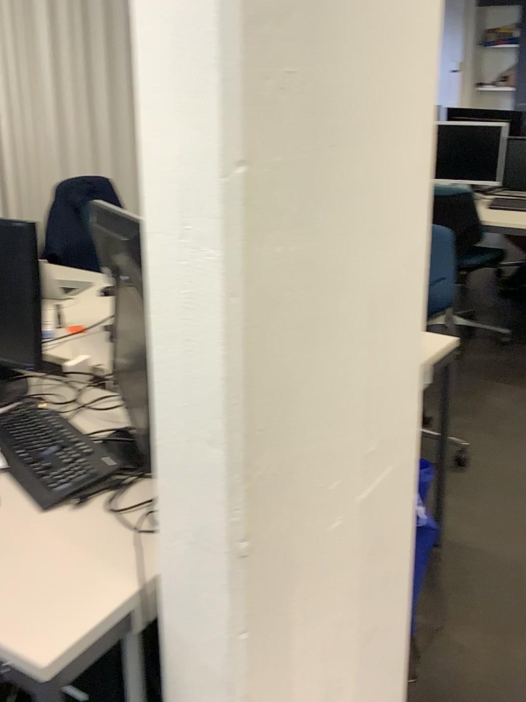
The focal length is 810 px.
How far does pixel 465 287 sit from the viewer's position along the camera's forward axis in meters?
4.71

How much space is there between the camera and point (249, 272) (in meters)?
1.11

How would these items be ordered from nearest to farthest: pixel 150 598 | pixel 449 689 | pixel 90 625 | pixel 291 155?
pixel 291 155 → pixel 90 625 → pixel 150 598 → pixel 449 689

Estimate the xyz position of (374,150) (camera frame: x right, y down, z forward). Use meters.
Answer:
(0.19, -0.34, 1.37)

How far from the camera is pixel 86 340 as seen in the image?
252 cm

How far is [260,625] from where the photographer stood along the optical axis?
1.34 metres

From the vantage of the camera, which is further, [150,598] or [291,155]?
[150,598]

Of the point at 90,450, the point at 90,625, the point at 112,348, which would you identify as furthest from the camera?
the point at 112,348

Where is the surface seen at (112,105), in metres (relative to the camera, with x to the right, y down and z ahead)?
(-0.89, -1.45, 4.68)

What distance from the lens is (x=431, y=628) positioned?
7.73 feet

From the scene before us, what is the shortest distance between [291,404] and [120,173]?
12.8 ft

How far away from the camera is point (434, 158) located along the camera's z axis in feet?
15.8

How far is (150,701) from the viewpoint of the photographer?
4.75 feet

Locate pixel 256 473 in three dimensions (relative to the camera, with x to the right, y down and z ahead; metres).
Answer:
(-0.01, 0.18, 1.23)

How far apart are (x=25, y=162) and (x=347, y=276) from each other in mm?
3291

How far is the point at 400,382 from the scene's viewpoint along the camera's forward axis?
1679 mm

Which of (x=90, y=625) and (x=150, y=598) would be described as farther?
(x=150, y=598)

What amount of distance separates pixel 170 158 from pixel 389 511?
1.01 metres

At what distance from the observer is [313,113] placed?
1.16 metres

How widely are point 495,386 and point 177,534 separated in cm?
300

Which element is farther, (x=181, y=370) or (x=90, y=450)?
(x=90, y=450)

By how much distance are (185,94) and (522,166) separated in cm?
404

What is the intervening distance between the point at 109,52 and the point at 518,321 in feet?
9.32
